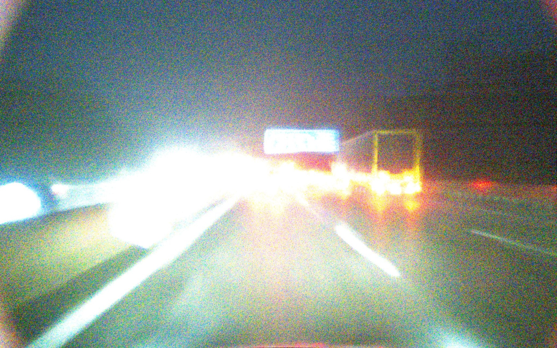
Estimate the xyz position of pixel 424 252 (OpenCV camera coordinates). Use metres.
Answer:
(2.75, 1.50, 9.09)

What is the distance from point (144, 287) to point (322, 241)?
5.05m

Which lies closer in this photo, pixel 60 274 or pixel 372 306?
pixel 372 306

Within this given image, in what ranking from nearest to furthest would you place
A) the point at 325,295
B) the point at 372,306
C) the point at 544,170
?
the point at 372,306, the point at 325,295, the point at 544,170

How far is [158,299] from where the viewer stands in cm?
570

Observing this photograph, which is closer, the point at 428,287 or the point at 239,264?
the point at 428,287

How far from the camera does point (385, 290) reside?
6148mm

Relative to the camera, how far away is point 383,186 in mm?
26011

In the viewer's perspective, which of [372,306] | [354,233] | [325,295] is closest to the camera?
[372,306]

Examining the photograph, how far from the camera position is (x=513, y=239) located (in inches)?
441

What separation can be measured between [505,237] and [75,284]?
31.5 feet

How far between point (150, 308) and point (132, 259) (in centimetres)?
308

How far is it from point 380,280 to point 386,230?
600cm

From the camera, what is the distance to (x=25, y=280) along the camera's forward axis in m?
5.50

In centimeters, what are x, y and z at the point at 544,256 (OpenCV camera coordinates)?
(487, 150, 870)

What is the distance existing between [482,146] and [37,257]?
46.5 m

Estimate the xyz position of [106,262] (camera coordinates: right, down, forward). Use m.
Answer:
(-3.00, 1.48, 7.95)

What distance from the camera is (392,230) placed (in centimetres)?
1272

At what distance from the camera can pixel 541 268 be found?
7867 mm

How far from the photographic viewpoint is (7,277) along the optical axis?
17.3 feet

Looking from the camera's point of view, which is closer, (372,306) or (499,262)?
(372,306)

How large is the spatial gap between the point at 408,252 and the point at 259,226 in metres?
5.21

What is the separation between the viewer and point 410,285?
21.2 feet
